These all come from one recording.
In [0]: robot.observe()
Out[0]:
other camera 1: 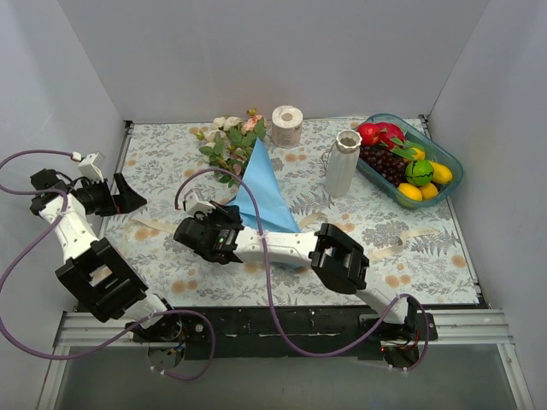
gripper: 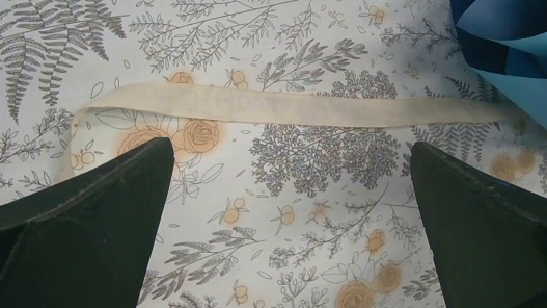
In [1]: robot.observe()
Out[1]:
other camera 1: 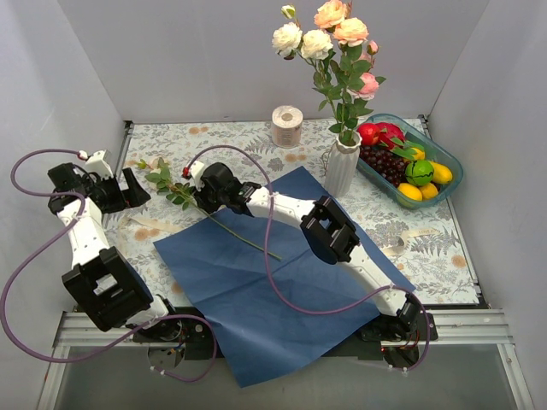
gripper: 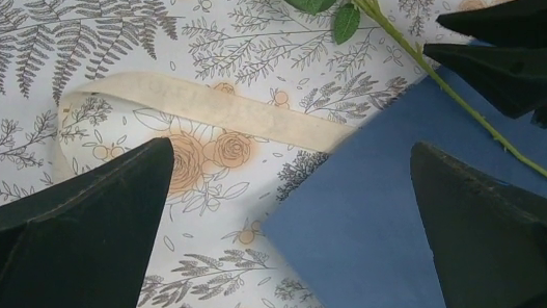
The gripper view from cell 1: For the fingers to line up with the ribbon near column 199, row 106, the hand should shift seven centimetres left.
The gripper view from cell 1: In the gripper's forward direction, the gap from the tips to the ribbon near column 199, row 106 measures ten centimetres.
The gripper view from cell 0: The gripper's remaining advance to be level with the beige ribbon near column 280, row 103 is thirteen centimetres.
